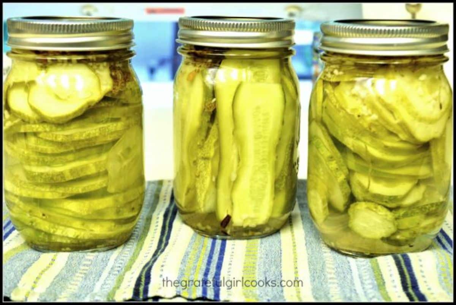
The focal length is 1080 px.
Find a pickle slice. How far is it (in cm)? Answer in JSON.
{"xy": [255, 150], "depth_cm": 63.0}
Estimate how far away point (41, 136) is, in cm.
60.3
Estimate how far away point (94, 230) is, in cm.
62.2
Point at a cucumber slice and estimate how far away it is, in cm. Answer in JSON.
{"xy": [225, 116], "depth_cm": 62.4}
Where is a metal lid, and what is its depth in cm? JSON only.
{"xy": [385, 37], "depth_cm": 58.1}
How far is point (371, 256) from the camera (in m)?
0.62
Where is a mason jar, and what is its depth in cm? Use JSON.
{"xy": [72, 131], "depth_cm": 60.0}
